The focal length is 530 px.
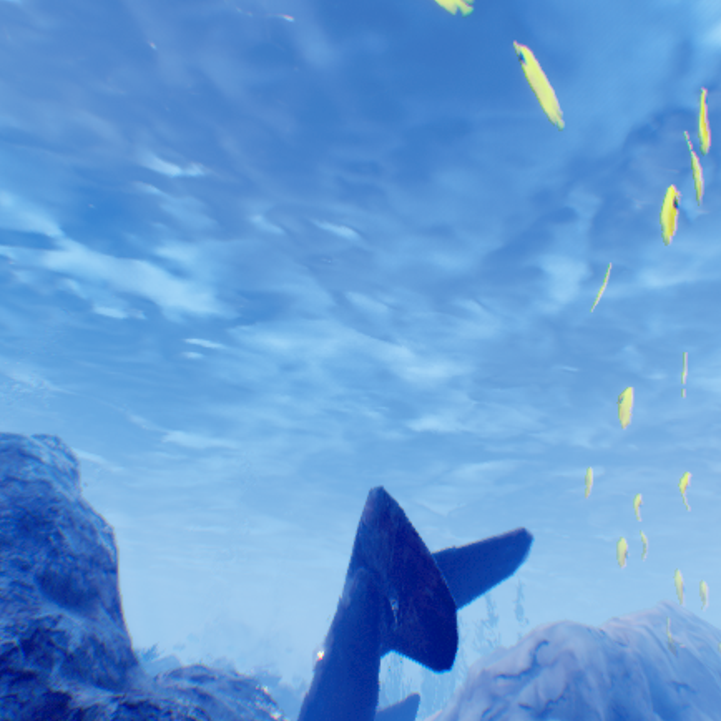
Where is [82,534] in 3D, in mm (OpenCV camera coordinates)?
(-3019, 1887, 6090)

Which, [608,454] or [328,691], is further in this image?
[608,454]

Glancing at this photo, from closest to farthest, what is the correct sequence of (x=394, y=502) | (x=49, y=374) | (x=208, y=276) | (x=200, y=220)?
(x=394, y=502) < (x=200, y=220) < (x=208, y=276) < (x=49, y=374)

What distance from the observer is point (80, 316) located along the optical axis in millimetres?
18894

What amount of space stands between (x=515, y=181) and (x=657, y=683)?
35.4 feet

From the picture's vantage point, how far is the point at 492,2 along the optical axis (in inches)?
360

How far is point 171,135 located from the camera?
485 inches

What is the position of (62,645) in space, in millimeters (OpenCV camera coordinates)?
(-2339, 2244, 4439)

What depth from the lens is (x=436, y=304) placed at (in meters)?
16.3

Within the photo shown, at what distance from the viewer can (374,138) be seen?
11.7 metres

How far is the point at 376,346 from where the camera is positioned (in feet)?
61.0

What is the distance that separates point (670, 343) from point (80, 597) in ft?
56.7

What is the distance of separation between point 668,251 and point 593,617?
59.2m

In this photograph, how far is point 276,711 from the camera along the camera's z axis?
309 inches

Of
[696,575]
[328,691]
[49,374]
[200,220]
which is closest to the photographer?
[328,691]

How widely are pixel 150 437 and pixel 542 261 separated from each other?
21.2m

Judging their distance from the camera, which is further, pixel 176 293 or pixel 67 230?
pixel 176 293

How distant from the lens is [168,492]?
34521mm

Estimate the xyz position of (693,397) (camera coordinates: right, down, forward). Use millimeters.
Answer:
(12609, 1389, 19327)

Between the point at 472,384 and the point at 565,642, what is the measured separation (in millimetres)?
11123

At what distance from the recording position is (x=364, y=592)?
6366 mm

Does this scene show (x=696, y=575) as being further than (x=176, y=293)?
Yes

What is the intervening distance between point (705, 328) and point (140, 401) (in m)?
22.1
